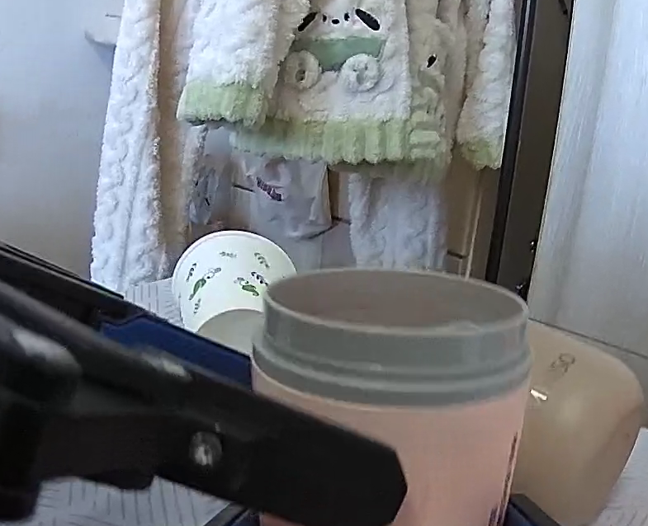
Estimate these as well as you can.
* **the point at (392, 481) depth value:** 9 centimeters.
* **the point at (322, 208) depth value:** 135 centimeters.
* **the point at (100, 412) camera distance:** 7 centimeters.
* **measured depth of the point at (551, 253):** 93 centimeters.
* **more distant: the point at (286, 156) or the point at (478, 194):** The point at (478, 194).
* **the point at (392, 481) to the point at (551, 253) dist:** 91 centimeters.
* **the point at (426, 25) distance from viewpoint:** 79 centimeters.
